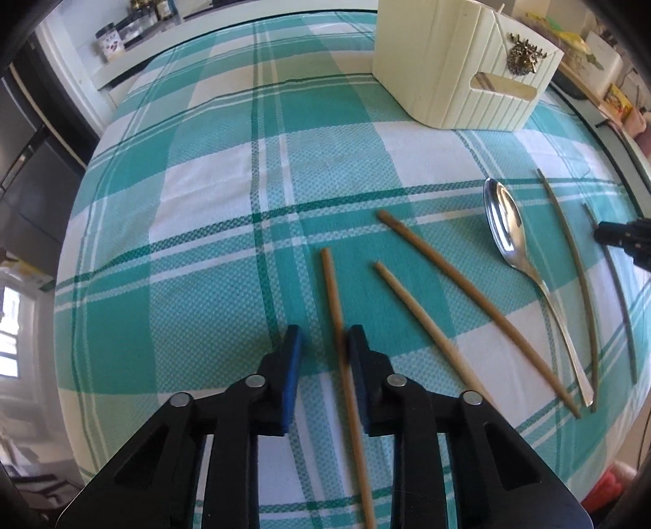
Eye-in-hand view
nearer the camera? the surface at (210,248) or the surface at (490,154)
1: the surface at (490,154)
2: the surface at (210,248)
2
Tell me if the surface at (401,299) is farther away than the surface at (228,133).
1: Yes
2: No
2
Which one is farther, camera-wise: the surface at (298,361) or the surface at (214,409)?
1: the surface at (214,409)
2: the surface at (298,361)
2
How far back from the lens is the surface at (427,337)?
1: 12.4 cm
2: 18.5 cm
1
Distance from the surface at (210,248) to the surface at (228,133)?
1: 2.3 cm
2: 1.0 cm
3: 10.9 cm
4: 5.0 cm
3
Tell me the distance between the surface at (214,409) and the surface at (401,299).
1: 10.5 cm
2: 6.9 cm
1
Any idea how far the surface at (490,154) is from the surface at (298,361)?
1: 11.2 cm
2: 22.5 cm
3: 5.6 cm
2
